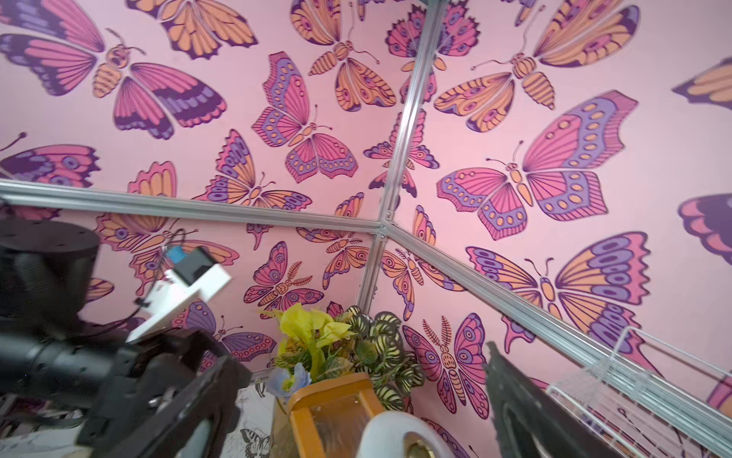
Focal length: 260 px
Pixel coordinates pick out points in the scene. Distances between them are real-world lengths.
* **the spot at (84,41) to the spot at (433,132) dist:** 26.1 inches
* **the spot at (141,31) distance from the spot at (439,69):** 23.7 inches
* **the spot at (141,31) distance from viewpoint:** 16.9 inches
